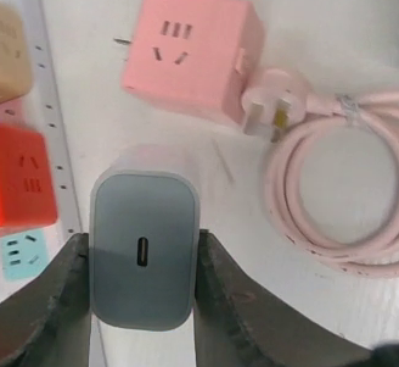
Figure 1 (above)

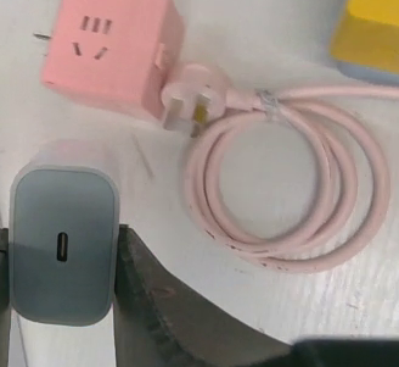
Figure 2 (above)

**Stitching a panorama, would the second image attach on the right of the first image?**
Yes.

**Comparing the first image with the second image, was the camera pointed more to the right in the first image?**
No.

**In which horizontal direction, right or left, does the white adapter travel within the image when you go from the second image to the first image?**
Right.

